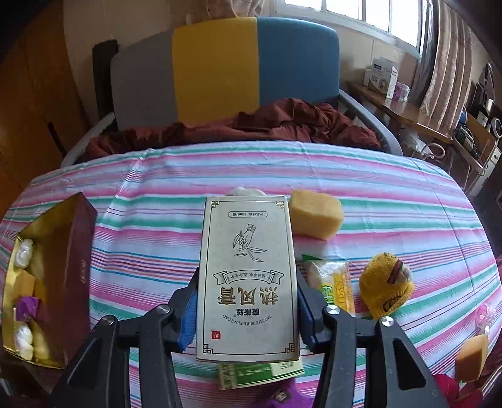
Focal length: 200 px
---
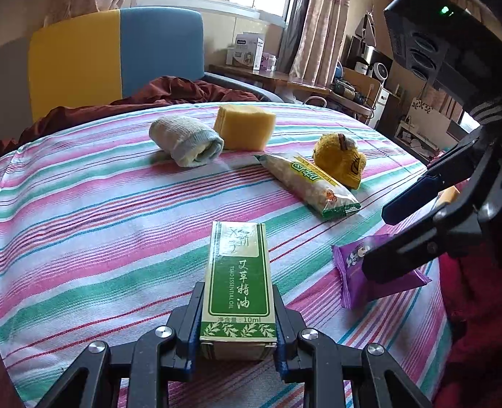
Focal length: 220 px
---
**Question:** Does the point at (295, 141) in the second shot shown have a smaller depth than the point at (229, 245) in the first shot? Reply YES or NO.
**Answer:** NO

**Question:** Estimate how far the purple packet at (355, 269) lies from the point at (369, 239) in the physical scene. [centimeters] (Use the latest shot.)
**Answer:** about 2.4 cm

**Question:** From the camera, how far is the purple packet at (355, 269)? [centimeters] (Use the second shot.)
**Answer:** about 12.6 cm

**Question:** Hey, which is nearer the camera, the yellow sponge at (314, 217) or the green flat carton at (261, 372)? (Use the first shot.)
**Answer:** the green flat carton

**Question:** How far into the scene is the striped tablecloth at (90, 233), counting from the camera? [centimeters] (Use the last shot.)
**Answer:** about 13.1 cm

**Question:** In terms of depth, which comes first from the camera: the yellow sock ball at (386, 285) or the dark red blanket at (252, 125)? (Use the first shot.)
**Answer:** the yellow sock ball

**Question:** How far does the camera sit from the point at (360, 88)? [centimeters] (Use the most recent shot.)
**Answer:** about 177.6 cm

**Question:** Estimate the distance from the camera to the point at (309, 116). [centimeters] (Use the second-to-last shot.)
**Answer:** about 52.2 cm

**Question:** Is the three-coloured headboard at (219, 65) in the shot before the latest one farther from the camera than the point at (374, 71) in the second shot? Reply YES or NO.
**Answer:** NO

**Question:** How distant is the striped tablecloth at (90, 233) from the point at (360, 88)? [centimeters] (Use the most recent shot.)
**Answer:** about 233.9 cm

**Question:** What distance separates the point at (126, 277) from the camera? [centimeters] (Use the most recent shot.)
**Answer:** about 11.3 cm

